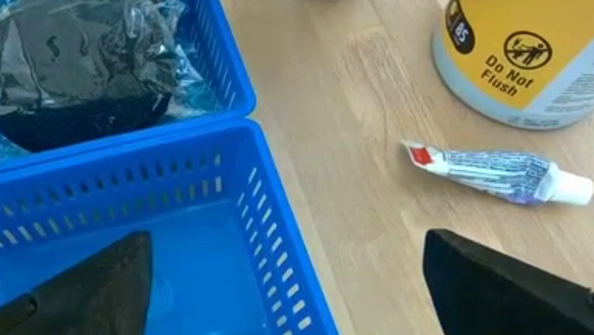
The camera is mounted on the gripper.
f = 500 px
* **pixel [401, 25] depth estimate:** 34.9 centimetres
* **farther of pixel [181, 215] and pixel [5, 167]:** pixel [181, 215]
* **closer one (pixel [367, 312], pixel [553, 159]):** pixel [367, 312]
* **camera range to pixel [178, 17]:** 25.6 centimetres
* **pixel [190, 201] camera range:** 25.7 centimetres
